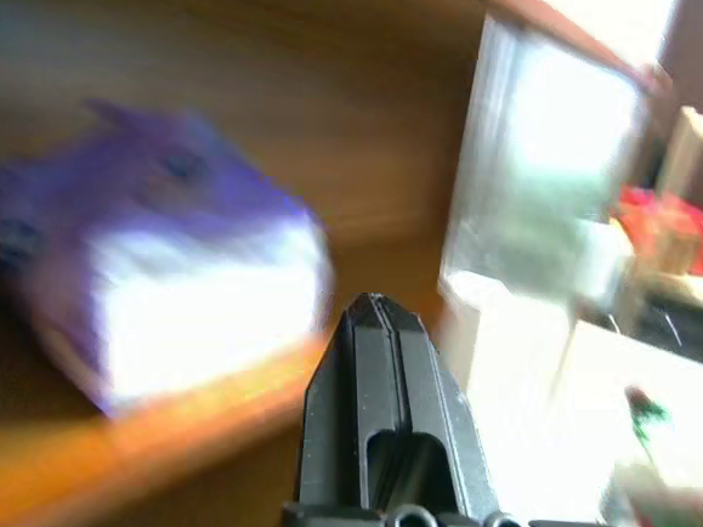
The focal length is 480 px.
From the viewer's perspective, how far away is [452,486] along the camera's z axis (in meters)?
0.064

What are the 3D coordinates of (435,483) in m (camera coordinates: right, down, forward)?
(0.012, 0.032, 0.068)

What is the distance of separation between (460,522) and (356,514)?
0.043 feet

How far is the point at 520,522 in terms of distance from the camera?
59mm

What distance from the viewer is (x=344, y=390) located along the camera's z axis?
3.05 inches

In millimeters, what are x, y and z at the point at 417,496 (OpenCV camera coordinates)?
(10, 35, 71)

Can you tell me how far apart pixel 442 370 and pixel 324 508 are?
34mm

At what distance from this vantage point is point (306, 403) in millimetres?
77

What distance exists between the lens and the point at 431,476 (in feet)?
0.226

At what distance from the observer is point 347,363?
8.1 centimetres

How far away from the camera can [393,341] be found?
8.4cm

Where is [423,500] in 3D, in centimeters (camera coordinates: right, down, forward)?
(1.1, 3.6, 7.1)

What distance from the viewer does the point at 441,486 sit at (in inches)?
2.62

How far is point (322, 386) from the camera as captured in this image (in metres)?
0.079
